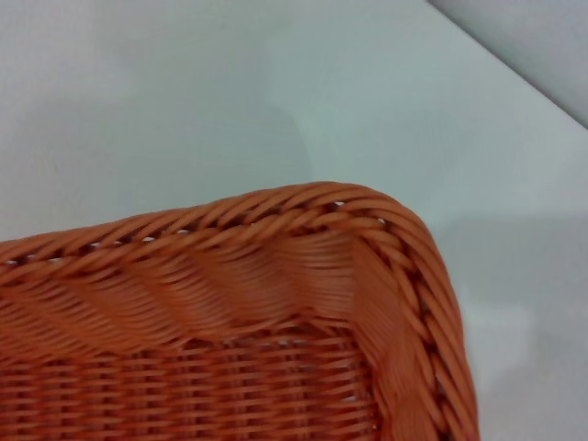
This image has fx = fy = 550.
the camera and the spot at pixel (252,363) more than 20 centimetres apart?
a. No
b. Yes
b
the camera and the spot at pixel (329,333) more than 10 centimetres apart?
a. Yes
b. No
a
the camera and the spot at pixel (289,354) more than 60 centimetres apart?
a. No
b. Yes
a
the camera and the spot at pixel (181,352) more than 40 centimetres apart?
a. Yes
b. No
b
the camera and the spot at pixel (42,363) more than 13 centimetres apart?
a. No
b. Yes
b
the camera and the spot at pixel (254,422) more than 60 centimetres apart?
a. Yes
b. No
b
